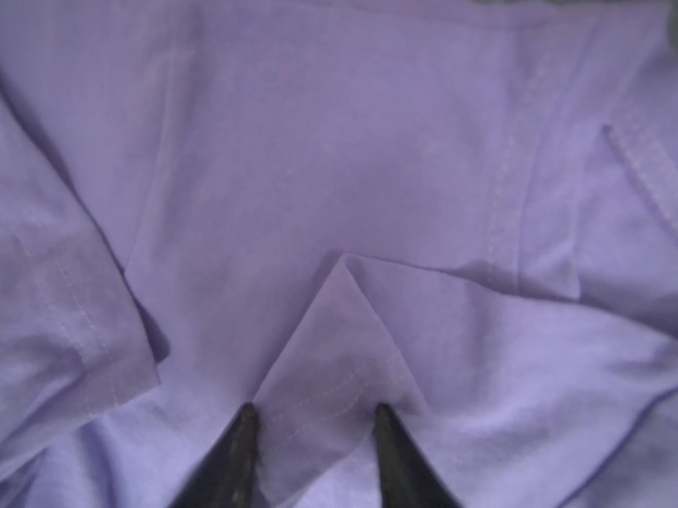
The distance from the camera to the surface at [115, 267] is 9.6 centimetres.
The image puts the surface at [270, 206] at a depth of 9.0 centimetres.
The estimated depth of the surface at [304, 344] from the camera is 9.0 centimetres.
The scene depth at the surface at [635, 469] is 9.3 centimetres.
The surface at [424, 386] sits 9.4 centimetres from the camera.
